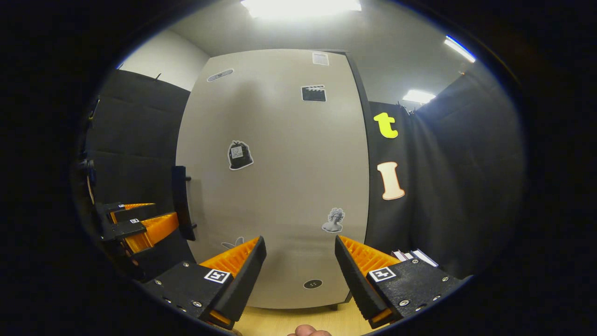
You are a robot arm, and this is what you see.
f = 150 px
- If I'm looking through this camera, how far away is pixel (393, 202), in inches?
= 31.2
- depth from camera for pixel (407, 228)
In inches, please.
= 28.0
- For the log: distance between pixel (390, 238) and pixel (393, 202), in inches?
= 10.4
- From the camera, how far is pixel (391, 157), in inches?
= 36.2
